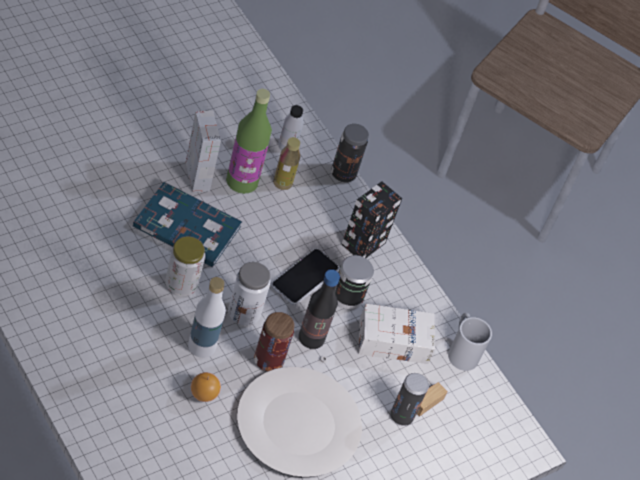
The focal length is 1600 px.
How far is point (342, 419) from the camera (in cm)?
336.0
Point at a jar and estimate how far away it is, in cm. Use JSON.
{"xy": [350, 153], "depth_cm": 368.4}
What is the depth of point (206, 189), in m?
3.668
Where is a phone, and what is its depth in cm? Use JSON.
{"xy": [304, 276], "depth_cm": 357.0}
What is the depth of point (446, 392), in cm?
342.2
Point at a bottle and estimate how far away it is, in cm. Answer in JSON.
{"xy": [287, 164], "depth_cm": 365.0}
